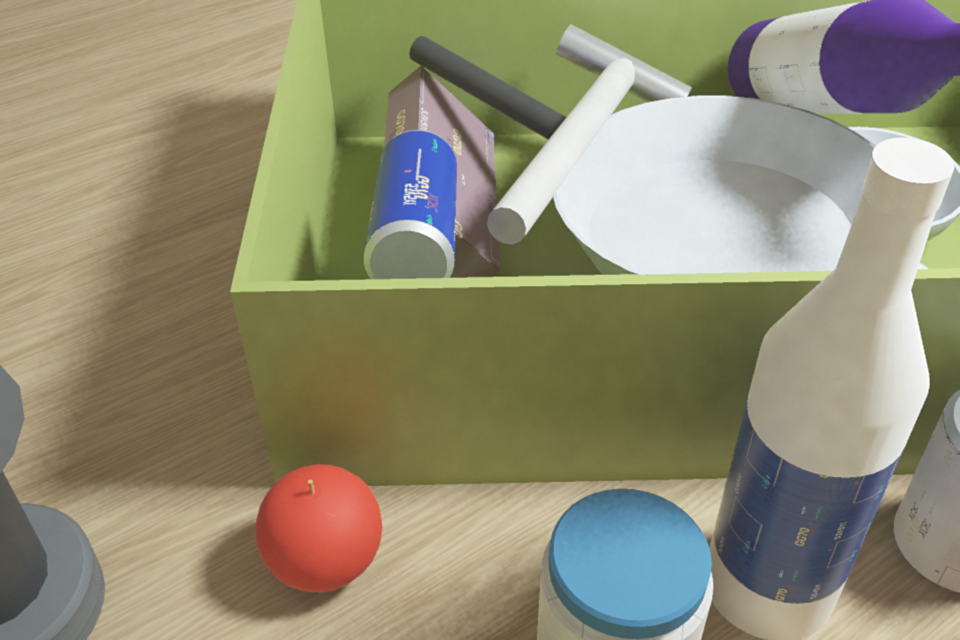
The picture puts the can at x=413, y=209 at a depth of 60.2 cm.
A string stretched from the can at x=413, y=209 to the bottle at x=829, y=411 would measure 26.4 cm.
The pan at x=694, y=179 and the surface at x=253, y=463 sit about 38.8 cm from each other.
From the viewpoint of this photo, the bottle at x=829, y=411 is 45.5 cm away.
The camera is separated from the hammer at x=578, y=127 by 71.4 cm.
